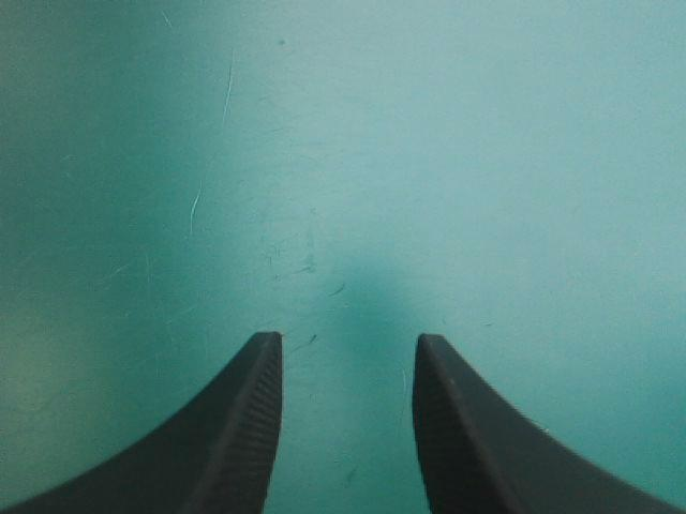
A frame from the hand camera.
(1) Find the depth of the point at <521, 346>. [centimetres] Just the number.
Solution: 30.7
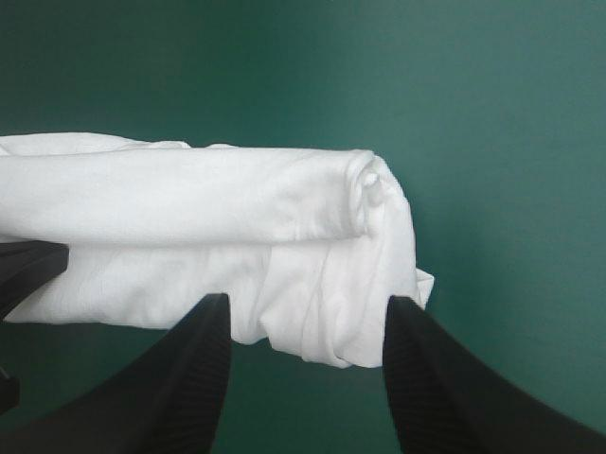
(2) Find the depth of the point at <375, 54>. [centimetres] Just the number.
Solution: 28.2
